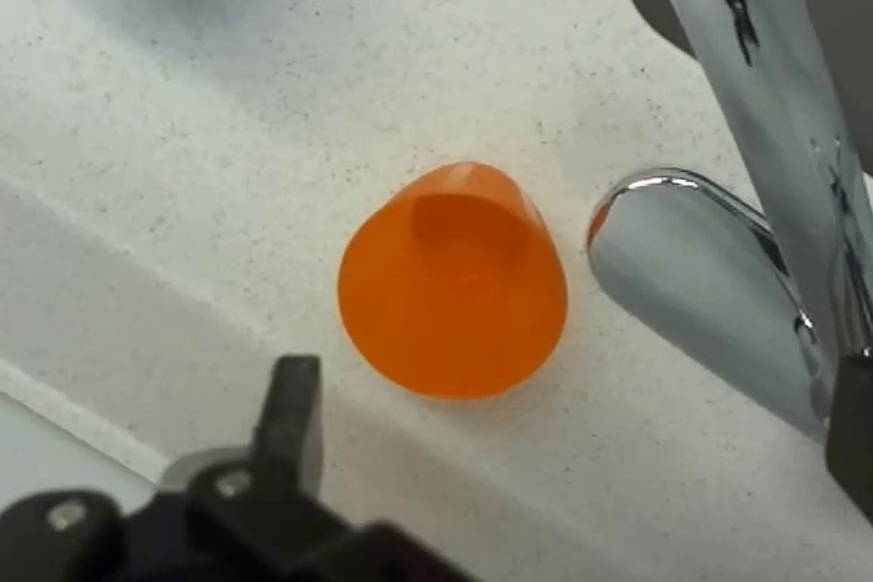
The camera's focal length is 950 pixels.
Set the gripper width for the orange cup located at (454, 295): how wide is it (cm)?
The orange cup located at (454, 295): about 8 cm.

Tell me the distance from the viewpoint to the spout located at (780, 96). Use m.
About 0.22 m from the camera.

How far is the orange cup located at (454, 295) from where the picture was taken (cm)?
I'd say 38 cm.

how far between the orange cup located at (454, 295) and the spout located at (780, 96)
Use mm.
It comes to 175 mm.

